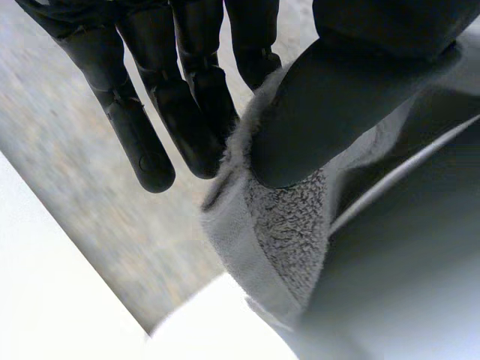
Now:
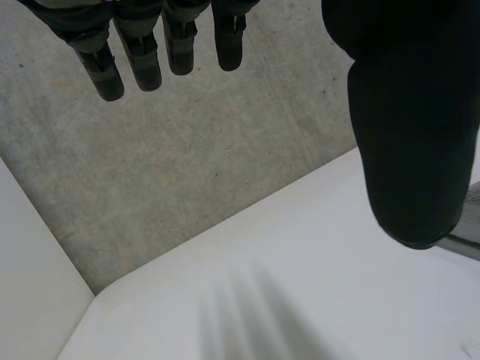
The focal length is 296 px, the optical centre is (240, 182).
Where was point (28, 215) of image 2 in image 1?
[75, 258]
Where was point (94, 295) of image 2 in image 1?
[147, 334]
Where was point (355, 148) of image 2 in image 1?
hidden
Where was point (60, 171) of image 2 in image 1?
[100, 210]
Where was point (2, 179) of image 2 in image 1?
[47, 225]
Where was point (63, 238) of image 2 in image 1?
[109, 277]
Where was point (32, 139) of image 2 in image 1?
[70, 181]
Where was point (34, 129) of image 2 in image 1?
[71, 172]
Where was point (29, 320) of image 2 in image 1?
out of view
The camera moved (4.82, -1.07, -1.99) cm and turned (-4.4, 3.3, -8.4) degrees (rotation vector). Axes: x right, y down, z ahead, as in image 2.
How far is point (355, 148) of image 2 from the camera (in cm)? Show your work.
Same point in image 1: hidden, so can't triangulate
Depth ~ 69.4 cm
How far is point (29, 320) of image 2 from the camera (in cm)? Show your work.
Same point in image 1: out of view, so can't triangulate
Depth ~ 43.7 cm
